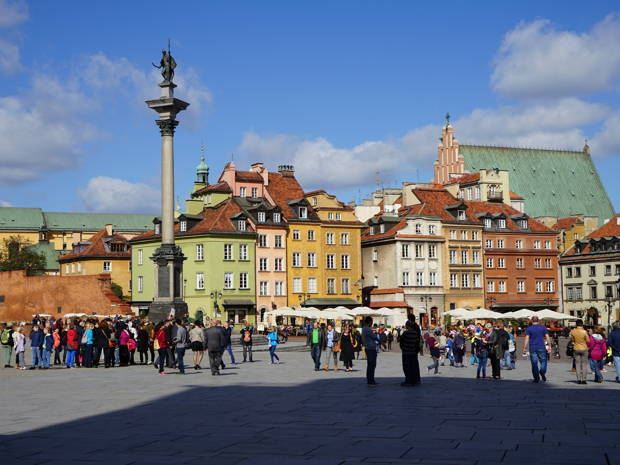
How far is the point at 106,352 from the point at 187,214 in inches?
1915

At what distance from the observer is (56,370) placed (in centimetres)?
2938

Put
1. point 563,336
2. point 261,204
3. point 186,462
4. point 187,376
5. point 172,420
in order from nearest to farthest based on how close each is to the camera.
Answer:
point 186,462 < point 172,420 < point 187,376 < point 563,336 < point 261,204

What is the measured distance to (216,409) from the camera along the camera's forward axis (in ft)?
54.4

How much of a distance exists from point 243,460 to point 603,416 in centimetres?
756

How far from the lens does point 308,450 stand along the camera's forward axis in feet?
37.8

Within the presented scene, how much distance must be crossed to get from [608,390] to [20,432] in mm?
14278

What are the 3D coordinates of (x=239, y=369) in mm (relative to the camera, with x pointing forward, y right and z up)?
(29454, -2578, -4991)

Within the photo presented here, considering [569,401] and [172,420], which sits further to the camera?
[569,401]

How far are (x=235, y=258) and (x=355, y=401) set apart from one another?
58538 mm

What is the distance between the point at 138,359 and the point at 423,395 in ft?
65.6

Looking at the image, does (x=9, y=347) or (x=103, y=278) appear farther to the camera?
(x=103, y=278)

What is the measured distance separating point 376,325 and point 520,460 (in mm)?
56319

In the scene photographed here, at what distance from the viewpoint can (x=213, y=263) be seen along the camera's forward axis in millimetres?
74455

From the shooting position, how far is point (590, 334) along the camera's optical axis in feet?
76.0

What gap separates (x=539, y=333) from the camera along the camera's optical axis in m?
22.0

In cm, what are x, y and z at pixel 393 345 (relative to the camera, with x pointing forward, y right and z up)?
(5958, 615, -830)

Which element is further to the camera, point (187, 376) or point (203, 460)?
point (187, 376)

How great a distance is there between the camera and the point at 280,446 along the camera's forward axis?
1184cm

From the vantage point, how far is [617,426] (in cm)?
1368

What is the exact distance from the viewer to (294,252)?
79112 millimetres

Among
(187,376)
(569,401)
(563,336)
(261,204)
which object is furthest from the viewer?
(261,204)

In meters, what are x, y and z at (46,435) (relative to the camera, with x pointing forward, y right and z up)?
(12.84, -4.19, -3.23)
